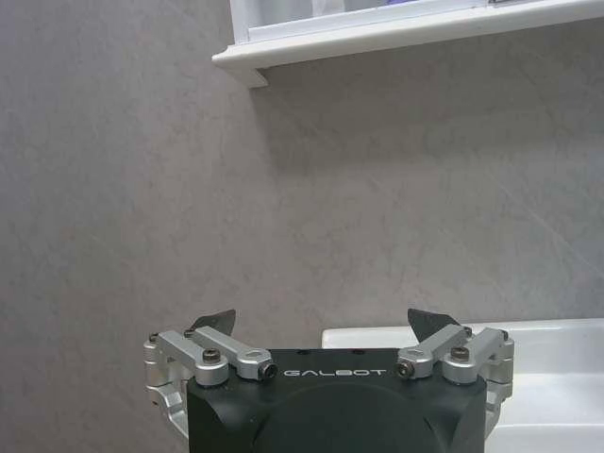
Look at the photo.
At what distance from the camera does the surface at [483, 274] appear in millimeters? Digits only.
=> 493
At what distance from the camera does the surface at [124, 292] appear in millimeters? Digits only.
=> 578
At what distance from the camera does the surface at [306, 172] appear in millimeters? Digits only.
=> 503
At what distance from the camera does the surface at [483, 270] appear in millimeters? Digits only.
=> 492
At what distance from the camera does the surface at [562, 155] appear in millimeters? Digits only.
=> 454
